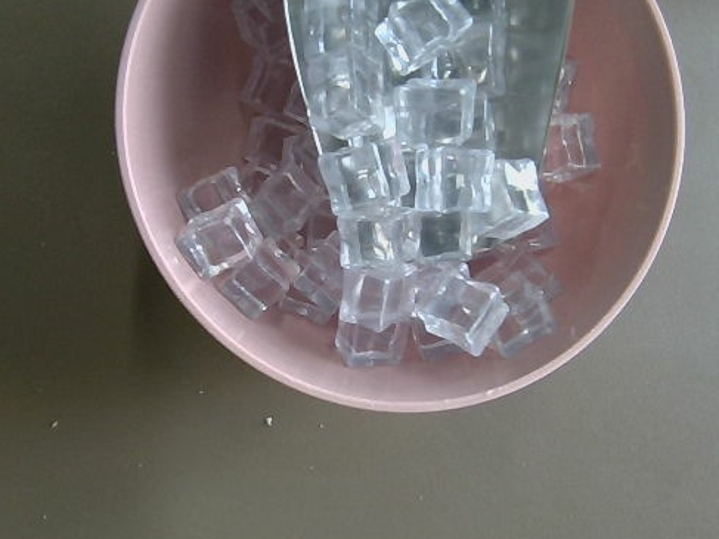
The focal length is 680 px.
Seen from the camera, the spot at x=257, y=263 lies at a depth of 10.5 inches.
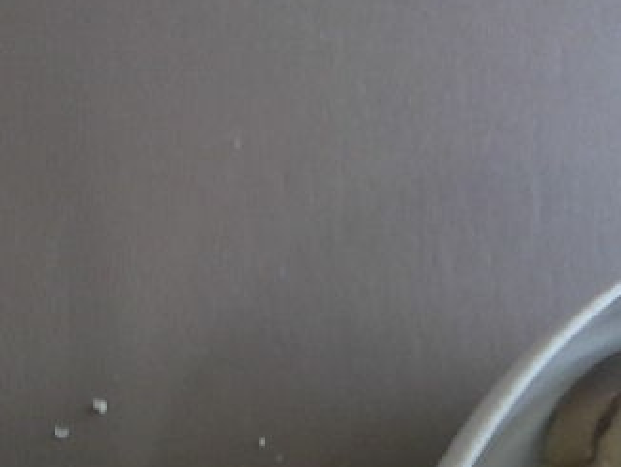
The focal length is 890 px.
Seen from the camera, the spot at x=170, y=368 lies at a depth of 7.0 inches.
